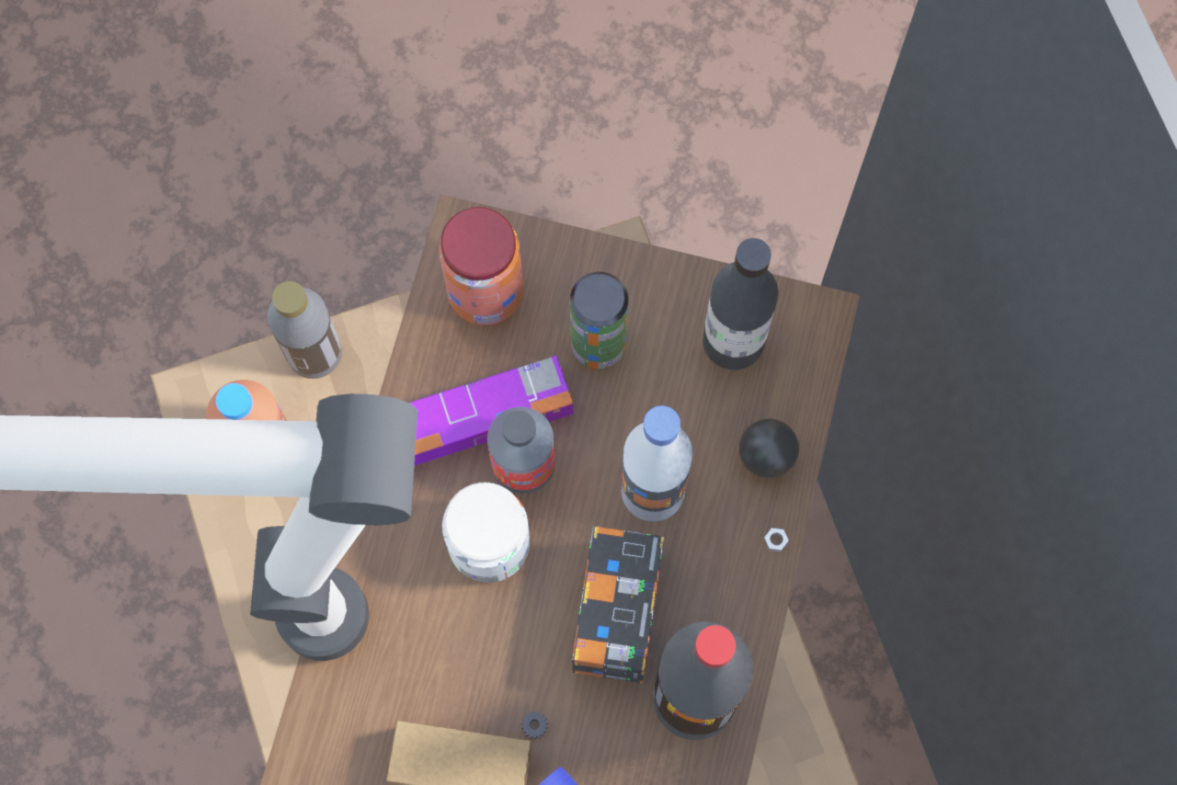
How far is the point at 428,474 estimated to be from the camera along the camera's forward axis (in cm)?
176.9

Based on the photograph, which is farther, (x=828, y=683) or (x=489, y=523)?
(x=828, y=683)

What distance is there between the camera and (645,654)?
164.1cm

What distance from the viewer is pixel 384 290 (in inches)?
110.23

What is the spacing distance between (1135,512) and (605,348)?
0.501m

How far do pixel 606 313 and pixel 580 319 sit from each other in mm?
24

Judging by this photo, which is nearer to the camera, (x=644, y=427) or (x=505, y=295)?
(x=644, y=427)

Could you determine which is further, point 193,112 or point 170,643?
point 193,112

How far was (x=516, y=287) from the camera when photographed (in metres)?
1.760

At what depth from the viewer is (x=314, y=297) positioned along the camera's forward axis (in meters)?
1.692

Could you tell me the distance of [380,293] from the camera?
110.17 inches

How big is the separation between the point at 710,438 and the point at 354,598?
0.368m

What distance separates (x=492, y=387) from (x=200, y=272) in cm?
117.5

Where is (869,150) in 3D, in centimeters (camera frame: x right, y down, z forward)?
(28.8, -24.8, 191.3)

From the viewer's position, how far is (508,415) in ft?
5.428

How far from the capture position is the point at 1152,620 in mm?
1556

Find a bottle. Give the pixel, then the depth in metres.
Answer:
(656, 466), 1.600 metres

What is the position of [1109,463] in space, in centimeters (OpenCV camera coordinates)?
(42.9, 5.9, 153.6)
